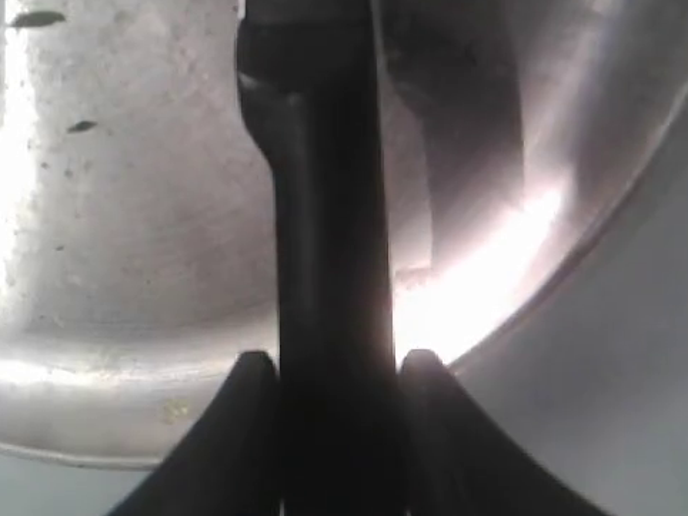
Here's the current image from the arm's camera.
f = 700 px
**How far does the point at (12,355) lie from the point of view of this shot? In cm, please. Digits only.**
17

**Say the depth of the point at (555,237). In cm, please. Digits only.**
14

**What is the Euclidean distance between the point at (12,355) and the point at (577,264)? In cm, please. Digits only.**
13

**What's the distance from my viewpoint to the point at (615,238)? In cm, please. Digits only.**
15

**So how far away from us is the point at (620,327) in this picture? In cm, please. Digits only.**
16

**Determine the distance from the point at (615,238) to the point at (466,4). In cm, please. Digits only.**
6

